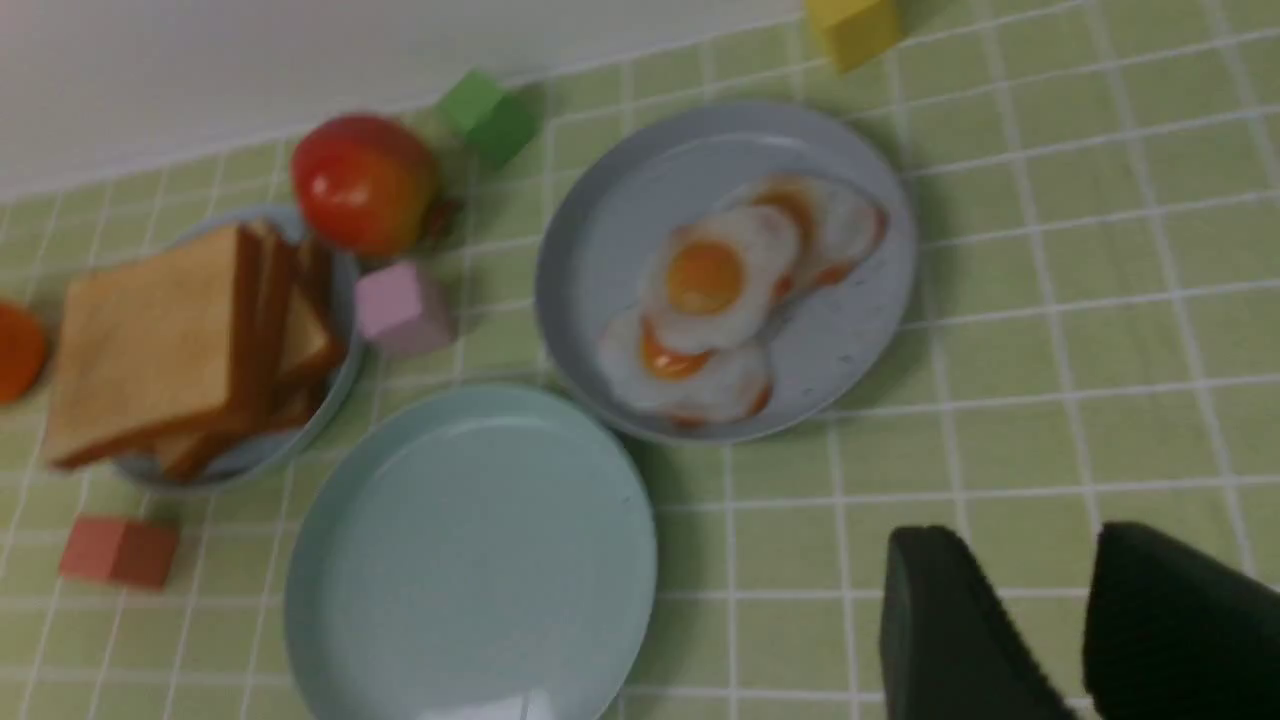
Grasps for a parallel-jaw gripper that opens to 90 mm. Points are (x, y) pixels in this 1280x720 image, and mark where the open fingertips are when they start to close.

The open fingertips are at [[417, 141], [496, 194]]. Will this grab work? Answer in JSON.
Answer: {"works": false, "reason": "slips"}

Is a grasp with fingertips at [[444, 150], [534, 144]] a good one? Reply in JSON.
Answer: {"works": false, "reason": "blocked"}

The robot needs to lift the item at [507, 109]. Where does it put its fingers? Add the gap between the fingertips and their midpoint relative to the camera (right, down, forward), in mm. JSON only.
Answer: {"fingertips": [[435, 128], [558, 133]], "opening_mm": 85, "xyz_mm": [-95, -142, 523]}

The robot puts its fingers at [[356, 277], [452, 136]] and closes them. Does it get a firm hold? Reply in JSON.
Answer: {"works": false, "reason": "slips"}

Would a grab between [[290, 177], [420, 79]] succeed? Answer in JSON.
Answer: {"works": false, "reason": "slips"}

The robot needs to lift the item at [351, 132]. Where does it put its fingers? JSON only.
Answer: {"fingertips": [[307, 244], [428, 124]]}

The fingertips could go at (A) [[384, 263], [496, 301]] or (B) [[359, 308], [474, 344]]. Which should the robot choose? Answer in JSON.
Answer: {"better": "B", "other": "slips"}

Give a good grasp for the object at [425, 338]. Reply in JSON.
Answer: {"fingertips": [[378, 384], [477, 286]]}

